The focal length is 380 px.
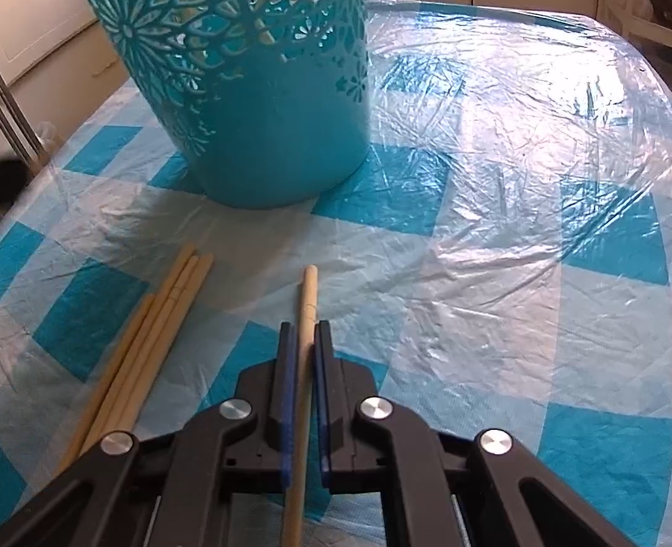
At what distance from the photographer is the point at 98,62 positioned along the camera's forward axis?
3.078ft

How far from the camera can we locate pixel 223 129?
13.4 centimetres

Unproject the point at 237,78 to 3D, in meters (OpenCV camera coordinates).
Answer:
(-0.033, -0.066, 0.115)

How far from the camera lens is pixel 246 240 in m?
0.166

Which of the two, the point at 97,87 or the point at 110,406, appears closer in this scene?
the point at 110,406

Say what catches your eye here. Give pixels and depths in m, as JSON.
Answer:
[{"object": "checked table", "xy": [524, 225], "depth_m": 0.146}]

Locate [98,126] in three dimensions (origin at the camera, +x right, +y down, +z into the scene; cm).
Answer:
(-20.5, -12.5, 26.5)

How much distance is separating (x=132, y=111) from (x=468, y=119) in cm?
26.4

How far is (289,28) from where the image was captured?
10.6 cm

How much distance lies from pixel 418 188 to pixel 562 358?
3.84 inches

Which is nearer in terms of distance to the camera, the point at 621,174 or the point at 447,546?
the point at 447,546

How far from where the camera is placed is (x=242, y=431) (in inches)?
3.01

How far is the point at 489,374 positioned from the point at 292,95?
0.119 meters

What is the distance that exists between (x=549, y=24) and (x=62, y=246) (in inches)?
16.59

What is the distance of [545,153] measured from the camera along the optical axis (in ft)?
0.551

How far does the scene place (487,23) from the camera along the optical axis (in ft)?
0.855

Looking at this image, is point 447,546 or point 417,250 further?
point 417,250

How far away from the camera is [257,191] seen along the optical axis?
0.165 meters
